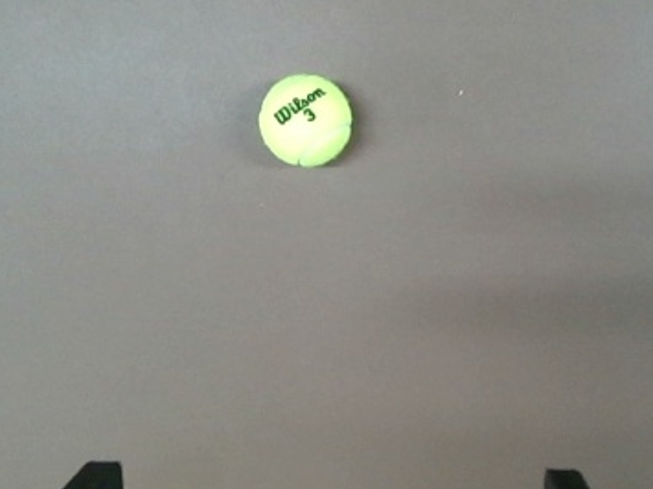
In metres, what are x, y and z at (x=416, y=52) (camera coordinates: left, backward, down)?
(-0.071, -0.556, -0.151)

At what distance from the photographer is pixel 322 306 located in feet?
1.958

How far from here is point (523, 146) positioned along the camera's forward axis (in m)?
0.562

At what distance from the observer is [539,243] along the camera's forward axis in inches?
22.59

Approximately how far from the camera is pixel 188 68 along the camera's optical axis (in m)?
0.572

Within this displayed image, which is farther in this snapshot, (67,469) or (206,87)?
(67,469)

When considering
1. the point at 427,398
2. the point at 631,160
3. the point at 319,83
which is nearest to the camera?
the point at 319,83

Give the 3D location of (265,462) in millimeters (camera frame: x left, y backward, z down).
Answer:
(52, -624, 189)

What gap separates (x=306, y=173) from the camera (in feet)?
1.900

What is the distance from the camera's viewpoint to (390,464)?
61.6 cm

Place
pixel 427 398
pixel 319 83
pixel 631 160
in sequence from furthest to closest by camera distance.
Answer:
pixel 427 398, pixel 631 160, pixel 319 83

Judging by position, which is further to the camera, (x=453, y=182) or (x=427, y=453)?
(x=427, y=453)

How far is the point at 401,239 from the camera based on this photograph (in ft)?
1.911

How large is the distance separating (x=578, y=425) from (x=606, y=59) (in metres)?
0.306

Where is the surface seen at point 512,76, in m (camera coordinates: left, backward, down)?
(-0.147, -0.554, -0.133)

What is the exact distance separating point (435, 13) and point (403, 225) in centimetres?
16.9

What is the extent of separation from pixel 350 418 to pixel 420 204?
19.2 centimetres

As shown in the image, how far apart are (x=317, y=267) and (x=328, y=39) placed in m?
0.183

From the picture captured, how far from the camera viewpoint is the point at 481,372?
0.596 meters

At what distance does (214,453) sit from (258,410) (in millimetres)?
55

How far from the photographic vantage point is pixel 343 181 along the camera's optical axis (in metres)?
0.578

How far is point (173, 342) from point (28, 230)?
15.0cm

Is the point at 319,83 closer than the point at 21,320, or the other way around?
the point at 319,83
